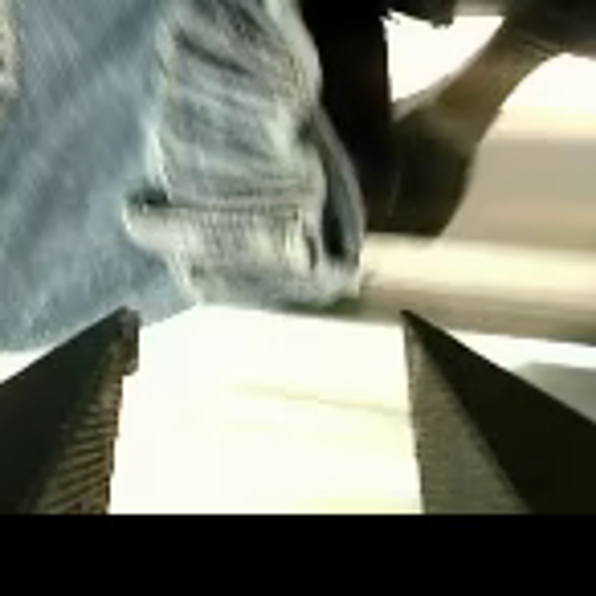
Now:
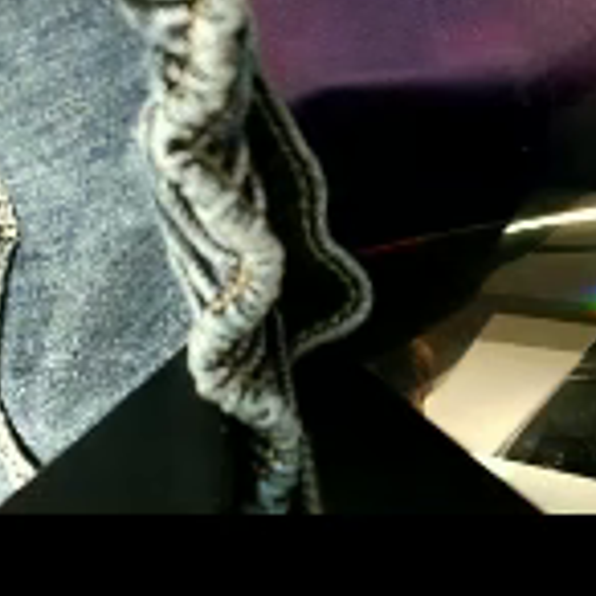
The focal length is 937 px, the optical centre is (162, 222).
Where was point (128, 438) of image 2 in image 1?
on the gripper
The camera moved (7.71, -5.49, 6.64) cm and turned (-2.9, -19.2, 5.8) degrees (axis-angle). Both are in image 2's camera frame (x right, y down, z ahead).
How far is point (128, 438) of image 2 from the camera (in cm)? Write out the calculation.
In image 1: it moves with the camera, so can't triangulate
Depth by eye ≈ 11.2 cm
